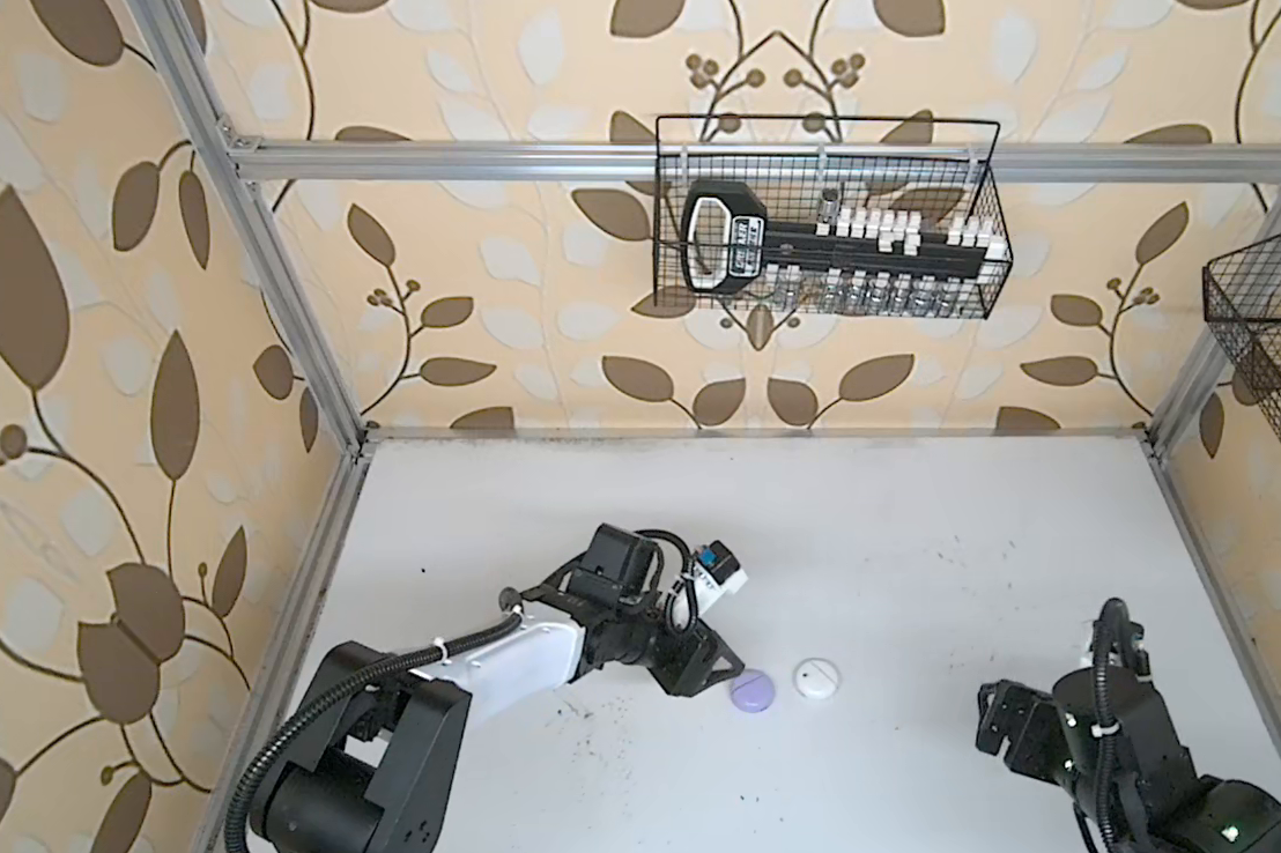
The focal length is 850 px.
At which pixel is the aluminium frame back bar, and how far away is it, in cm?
(245, 160), 93.2 cm
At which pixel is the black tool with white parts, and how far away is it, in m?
(731, 238), 0.847 m
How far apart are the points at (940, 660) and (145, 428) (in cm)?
88.0
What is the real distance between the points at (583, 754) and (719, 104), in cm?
71.3
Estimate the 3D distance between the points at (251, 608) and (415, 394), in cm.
36.6
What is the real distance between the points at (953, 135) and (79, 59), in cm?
83.7
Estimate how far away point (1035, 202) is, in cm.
97.8
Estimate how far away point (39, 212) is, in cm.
69.7
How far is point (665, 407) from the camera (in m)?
1.225
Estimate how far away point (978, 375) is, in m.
1.178
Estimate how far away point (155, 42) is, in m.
0.831
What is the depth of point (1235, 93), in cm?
89.0
